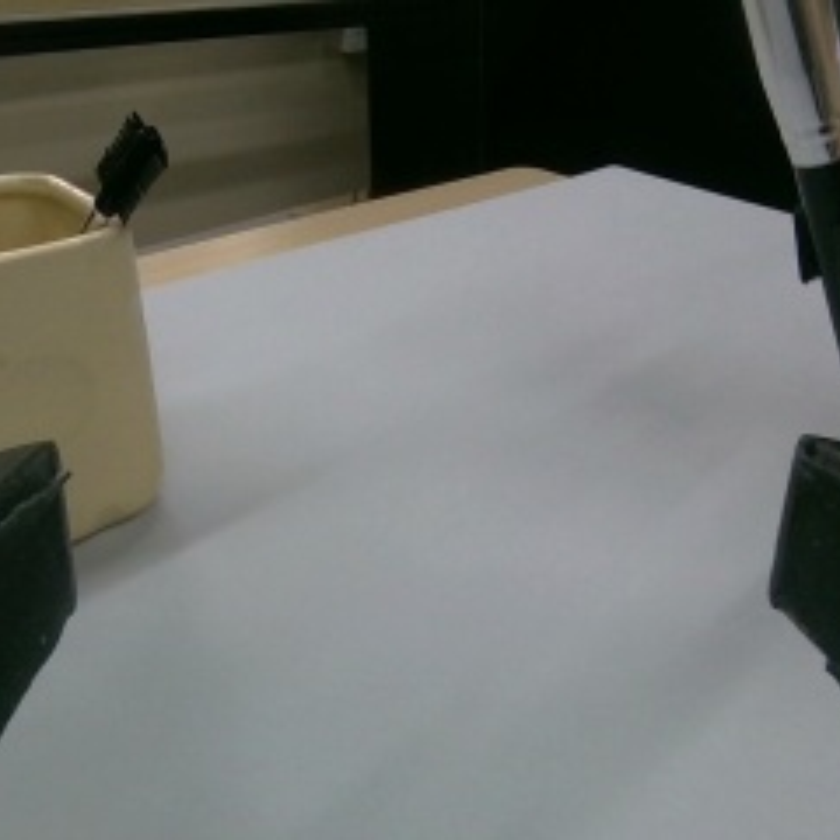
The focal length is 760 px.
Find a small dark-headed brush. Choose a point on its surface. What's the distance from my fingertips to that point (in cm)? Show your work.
Where the fingertips would meet: at (417, 463), depth ~ 11.2 cm
Small dark-headed brush: at (131, 166), depth ~ 21.2 cm
Ahead = object depth - fingertip depth = 21.2 - 11.2 = 10.0 cm
Right of the fingertips ~ -7.0 cm
Down from the fingertips ~ -7.7 cm
Total distance = sqrt(ahead**2 + right**2 + down**2) = sqrt(10.0**2 + (-7.0)**2 + (-7.7)**2) = 14.4 cm
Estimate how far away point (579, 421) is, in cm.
33.6
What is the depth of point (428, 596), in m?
0.248
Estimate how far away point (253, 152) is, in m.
1.720
